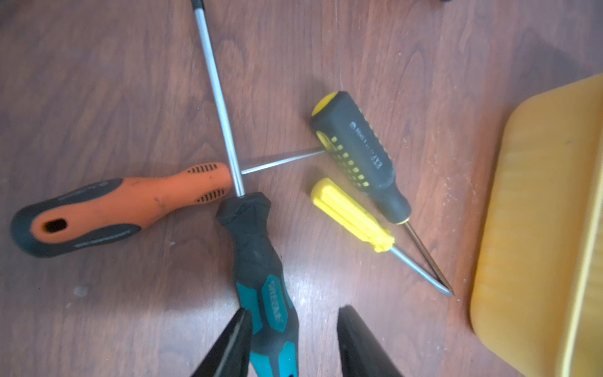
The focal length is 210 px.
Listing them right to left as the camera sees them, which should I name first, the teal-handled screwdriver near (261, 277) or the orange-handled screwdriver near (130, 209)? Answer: The teal-handled screwdriver
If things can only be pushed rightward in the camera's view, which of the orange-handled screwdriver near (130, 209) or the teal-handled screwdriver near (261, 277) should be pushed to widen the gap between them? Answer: The teal-handled screwdriver
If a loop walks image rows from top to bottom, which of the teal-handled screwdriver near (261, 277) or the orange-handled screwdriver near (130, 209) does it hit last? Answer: The teal-handled screwdriver
